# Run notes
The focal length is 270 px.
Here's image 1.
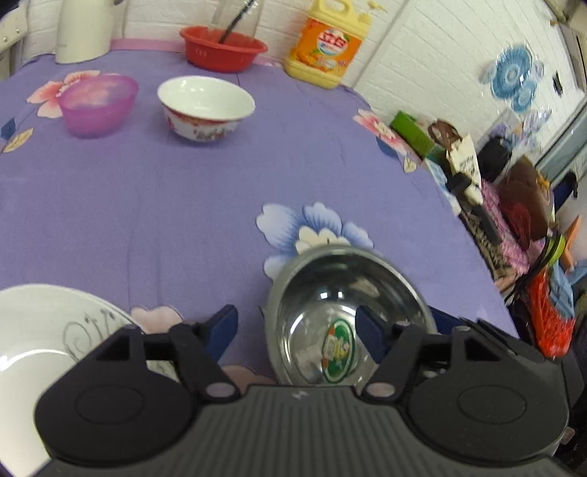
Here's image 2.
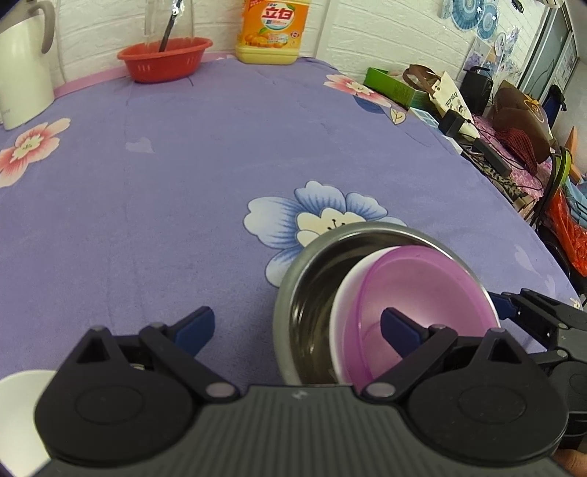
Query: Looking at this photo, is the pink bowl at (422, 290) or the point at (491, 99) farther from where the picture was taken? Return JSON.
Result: {"result": "point at (491, 99)"}
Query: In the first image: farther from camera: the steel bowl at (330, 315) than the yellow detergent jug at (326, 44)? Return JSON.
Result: {"result": false}
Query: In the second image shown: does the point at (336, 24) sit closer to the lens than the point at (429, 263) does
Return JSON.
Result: {"result": false}
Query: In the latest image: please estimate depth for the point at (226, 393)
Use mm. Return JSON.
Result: {"result_mm": 58}
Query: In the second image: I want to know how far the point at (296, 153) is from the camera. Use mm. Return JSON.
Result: {"result_mm": 282}
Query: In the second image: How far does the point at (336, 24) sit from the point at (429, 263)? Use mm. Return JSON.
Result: {"result_mm": 767}
